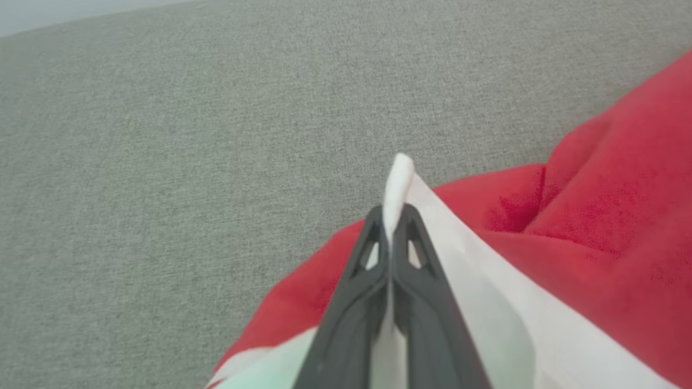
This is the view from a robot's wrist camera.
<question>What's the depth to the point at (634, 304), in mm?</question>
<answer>97</answer>
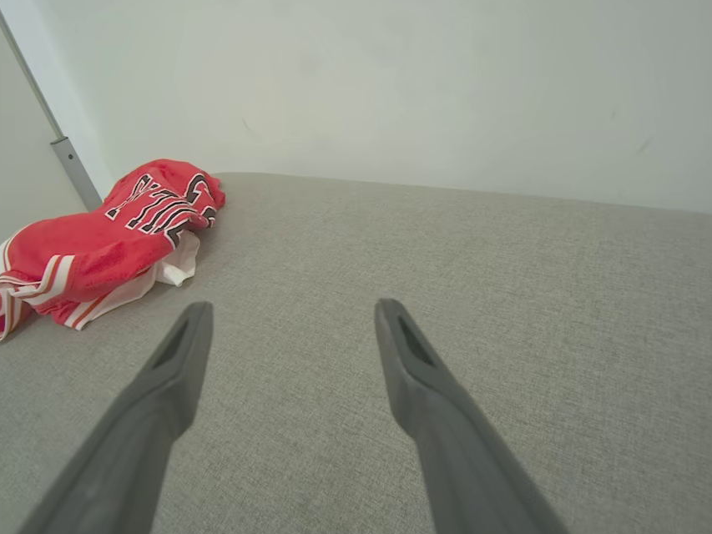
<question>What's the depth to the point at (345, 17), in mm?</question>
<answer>571</answer>
